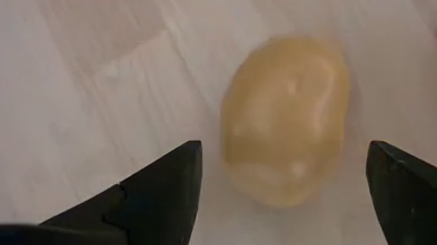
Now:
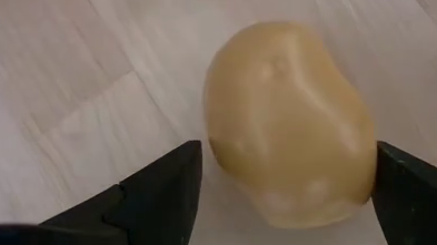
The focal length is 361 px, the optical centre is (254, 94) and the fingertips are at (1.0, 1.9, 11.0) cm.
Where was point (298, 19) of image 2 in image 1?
[309, 6]
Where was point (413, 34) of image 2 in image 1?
[403, 26]
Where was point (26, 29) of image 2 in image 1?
out of view
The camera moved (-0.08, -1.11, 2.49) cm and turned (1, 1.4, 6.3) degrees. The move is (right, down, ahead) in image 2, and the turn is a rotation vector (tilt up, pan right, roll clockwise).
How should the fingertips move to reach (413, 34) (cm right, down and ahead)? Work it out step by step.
Match in image 1: (403, 26)
Lens distortion: small
Without the rotation = (403, 26) rotated by (-1, -1.4, -6.3) degrees = (384, 18)
Parallax in x = 384 - 413 = -29 px
Pixels from centre = 384 - 254 = 130 px
Depth = (focal length * move right - pixels from centre * move ahead) / parallax = (361 * (-0.08) - 130 * 2.49) / (-29) = (-28.88 - 323.7) / (-29) = -352.58 / (-29) = 12.2 cm
Right of the camera = (x - centre x) * depth / focal length = (413 - 254) * 12.2 / 361 = 5.4 cm
Down from the camera = (y - centre y) * depth / focal length = (34 - 94) * 12.2 / 361 = -2.0 cm
From the fingertips = (right, down, depth) - fingertips = (5.4, -2.0, 12.2) - (1.0, 1.9, 11.0) = (4.4, -3.9, 1.2) cm
Would closing now pinch that exact spot? no
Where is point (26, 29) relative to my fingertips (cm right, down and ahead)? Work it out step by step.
Match in image 1: out of view, so can't triangulate
Estimated depth: about 13.2 cm
Right of the camera: about -8.5 cm
Down from the camera: about -2.4 cm
From the fingertips = (right, down, depth) - fingertips = (-8.5, -2.4, 13.2) - (1.0, 1.9, 11.0) = (-9.5, -4.3, 2.2) cm
Would closing now pinch that exact spot? no
